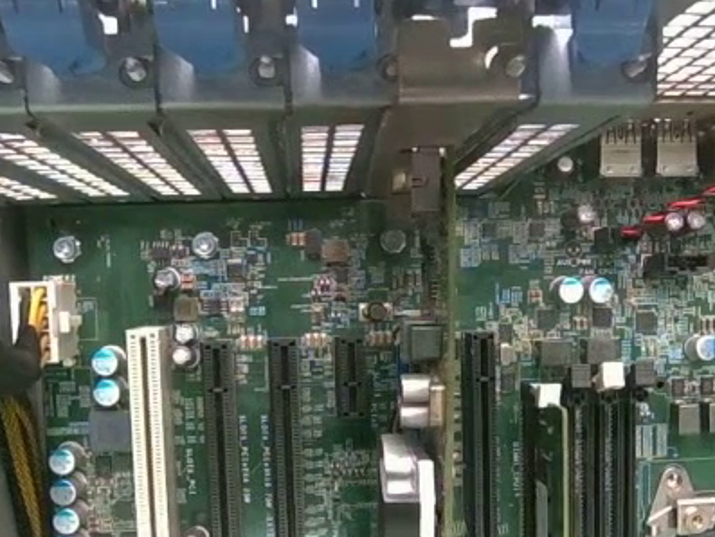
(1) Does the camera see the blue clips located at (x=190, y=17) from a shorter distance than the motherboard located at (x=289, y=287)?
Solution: Yes.
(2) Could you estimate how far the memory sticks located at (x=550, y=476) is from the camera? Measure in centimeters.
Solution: 20.6 cm.
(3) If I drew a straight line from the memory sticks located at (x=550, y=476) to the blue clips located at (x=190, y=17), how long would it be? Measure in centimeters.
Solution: 16.3 cm.
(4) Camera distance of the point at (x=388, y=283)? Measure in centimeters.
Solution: 22.8 cm.
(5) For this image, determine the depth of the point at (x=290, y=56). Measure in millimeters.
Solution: 117 mm.
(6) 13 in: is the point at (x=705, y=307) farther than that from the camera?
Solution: No.
